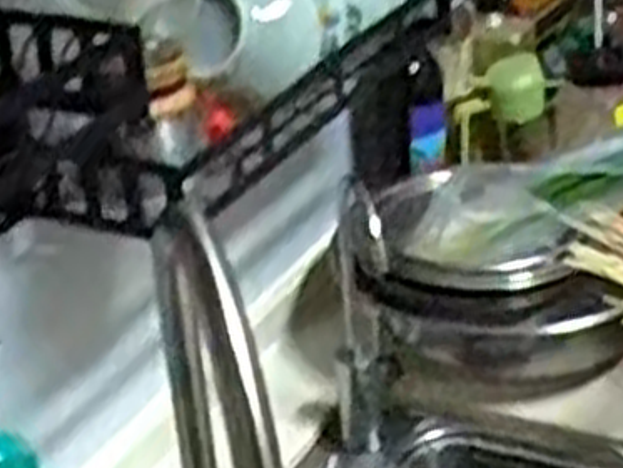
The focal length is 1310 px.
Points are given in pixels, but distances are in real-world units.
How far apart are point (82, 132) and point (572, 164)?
0.464m

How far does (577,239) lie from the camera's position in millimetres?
1040

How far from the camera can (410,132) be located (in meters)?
1.266

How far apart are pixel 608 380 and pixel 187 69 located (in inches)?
16.61

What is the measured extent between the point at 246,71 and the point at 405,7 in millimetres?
208

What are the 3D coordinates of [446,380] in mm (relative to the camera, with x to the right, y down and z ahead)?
(110, 118, 1073)

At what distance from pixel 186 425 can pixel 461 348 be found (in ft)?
1.017

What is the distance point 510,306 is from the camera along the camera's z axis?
1.053 meters

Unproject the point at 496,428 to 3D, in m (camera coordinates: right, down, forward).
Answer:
(0.148, 0.155, 1.057)

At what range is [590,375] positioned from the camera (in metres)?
1.035

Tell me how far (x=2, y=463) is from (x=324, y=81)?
1.145ft

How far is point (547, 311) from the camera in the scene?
1036 millimetres

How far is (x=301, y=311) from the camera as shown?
115.5 centimetres

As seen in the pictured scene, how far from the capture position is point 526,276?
1051mm

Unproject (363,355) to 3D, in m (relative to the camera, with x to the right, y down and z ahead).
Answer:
(0.041, 0.095, 1.042)

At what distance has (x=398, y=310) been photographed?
42.13 inches

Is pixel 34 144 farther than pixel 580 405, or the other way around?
pixel 580 405

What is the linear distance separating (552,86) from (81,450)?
593 millimetres

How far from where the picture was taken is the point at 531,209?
998 millimetres
